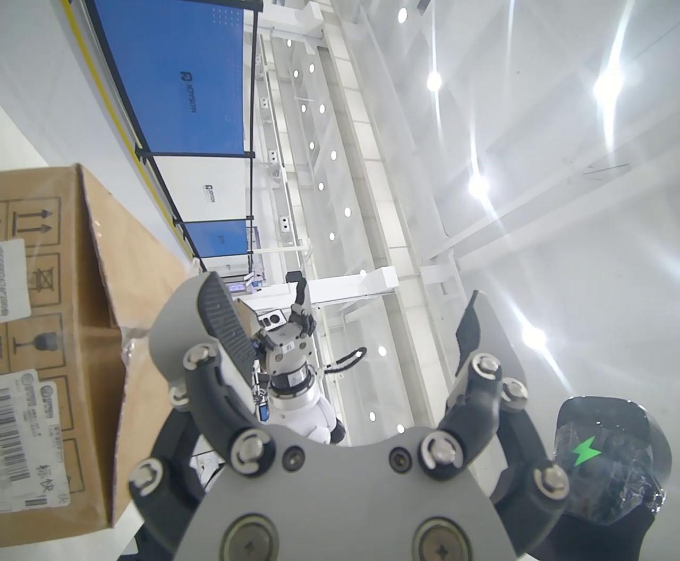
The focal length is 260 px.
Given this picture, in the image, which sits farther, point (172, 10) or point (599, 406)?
point (172, 10)

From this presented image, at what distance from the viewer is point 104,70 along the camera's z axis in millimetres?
1707

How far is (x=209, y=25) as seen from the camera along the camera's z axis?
5.302 ft

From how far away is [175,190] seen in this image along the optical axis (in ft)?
10.06

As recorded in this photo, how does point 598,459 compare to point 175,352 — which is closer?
point 175,352

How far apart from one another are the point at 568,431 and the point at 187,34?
2777 mm

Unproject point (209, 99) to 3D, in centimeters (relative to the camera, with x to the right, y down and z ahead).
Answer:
(-120.5, -157.7, 212.4)

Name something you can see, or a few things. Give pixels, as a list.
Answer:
- box (53, 319)

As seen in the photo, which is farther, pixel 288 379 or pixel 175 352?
pixel 288 379

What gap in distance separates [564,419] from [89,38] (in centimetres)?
302.2

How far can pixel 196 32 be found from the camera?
1.63 meters

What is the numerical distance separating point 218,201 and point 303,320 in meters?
3.76

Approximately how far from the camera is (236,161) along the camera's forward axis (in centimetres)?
287.0

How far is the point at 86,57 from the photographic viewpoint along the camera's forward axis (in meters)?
1.47

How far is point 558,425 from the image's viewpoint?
1.502 feet

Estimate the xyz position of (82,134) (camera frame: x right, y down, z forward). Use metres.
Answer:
(-1.723, -0.941, 1.503)

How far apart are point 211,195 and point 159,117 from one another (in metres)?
1.23

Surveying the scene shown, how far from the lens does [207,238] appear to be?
4361 millimetres
